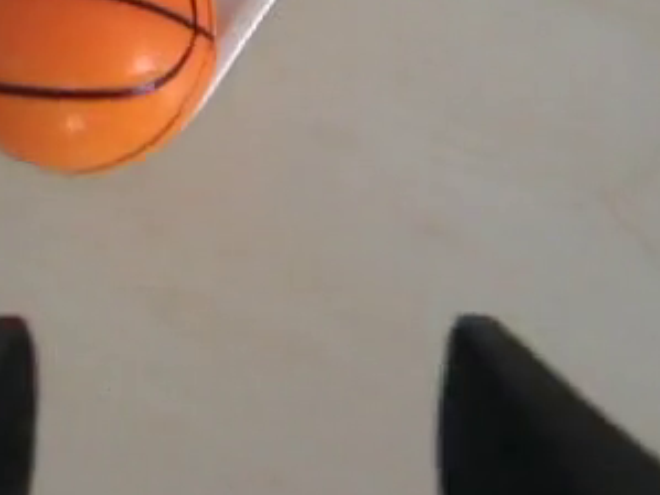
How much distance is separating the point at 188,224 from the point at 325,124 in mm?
41

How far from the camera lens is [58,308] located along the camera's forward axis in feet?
0.866

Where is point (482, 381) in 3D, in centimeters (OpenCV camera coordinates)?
(1.4, 1.2, 10.7)

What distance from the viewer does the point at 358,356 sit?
26.6 centimetres

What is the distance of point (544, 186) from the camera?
26.5cm

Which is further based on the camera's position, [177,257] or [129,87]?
[177,257]

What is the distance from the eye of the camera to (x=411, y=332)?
0.874 feet

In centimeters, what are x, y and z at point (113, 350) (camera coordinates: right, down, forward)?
(-5.2, 2.5, 26.5)

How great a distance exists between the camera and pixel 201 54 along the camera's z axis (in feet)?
0.722

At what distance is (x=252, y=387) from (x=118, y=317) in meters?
0.037

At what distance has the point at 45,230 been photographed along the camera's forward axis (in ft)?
0.861

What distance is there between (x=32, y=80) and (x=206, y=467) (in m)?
0.109

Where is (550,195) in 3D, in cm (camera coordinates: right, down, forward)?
(5.2, -1.3, 26.5)

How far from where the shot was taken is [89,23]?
0.661 ft

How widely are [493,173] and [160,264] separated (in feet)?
0.273

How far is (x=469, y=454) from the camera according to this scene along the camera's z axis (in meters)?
0.113

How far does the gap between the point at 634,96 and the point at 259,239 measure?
0.096 metres

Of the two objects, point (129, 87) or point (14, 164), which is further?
point (14, 164)

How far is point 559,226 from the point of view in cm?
26.5

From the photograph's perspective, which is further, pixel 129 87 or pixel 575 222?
pixel 575 222

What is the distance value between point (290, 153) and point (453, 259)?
0.152ft
